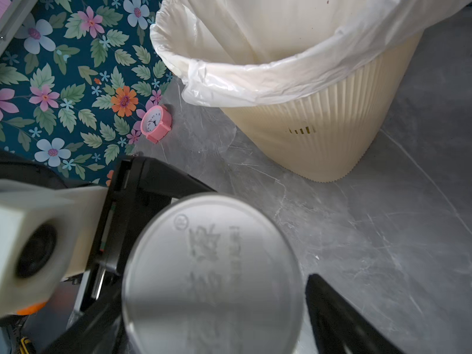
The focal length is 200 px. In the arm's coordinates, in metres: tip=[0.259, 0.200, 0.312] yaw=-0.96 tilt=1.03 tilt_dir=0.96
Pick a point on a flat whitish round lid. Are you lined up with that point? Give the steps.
Flat whitish round lid: at (211, 276)
Going straight down, the gripper lands at: (216, 285)
Gap right in the picture ≈ 0.012 m (as if seen from straight overhead; perspective puts the point's pixel left of the landing spot)
Gap up in the picture ≈ 0.003 m
Picture right, in the arm's axes = (cos(yaw), sin(yaw)) = (cos(-0.96), sin(-0.96)) = (0.574, -0.819)
Picture up, in the arm's axes = (-sin(yaw), cos(yaw)) = (0.819, 0.574)
Move = gap right × picture right + gap up × picture up = 0.012 × (0.574, -0.819) + 0.003 × (0.819, 0.574) = (0.009, -0.008) m
Goal = tip + move = (0.259, 0.200) + (0.009, -0.008) = (0.268, 0.192) m
Length of the move = √(0.009² + (-0.008)²) = 0.012 m
Lined up (within 0.02 m)? 0.012 < 0.02, so yes
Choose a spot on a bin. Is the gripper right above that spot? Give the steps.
Bin: at (321, 147)
Going straight down, the gripper lands at: (216, 285)
Gap right in the picture ≈ 0.062 m
Gap up in the picture ≈ 0.130 m
Picture right, in the arm's axes = (cos(yaw), sin(yaw)) = (cos(-0.96), sin(-0.96)) = (0.574, -0.819)
Picture up, in the arm's axes = (-sin(yaw), cos(yaw)) = (0.819, 0.574)
Move = gap right × picture right + gap up × picture up = 0.062 × (0.574, -0.819) + 0.130 × (0.819, 0.574) = (0.142, 0.024) m
Goal = tip + move = (0.259, 0.200) + (0.142, 0.024) = (0.401, 0.224) m
Length of the move = √(0.142² + 0.024²) = 0.144 m
Lined up (within 0.02 m)? 0.144 ≥ 0.02, so no
